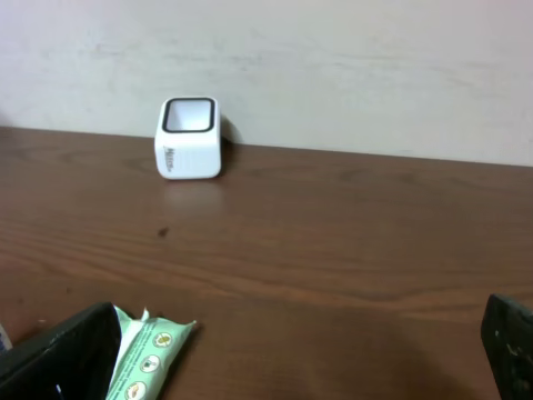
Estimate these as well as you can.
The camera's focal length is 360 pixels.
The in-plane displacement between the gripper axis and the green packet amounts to 101 millimetres left and 124 millimetres down.
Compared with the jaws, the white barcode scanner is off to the left.
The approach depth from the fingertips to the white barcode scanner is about 405 millimetres.
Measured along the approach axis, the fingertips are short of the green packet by 121 millimetres.
